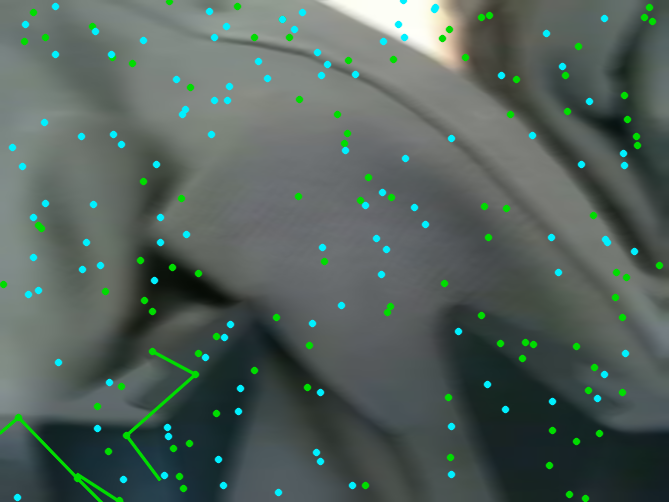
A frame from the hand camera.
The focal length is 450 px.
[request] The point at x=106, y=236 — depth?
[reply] ~10.7cm
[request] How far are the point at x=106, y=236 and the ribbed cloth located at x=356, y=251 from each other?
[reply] ~6.0cm
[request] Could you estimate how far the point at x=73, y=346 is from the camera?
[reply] ~10.0cm
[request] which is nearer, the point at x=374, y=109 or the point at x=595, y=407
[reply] the point at x=595, y=407
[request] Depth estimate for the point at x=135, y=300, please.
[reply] ~10.8cm
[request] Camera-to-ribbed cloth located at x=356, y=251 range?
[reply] ~10.1cm
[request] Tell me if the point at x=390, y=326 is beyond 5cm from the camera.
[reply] yes
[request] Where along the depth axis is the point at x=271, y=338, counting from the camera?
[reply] ~11.2cm
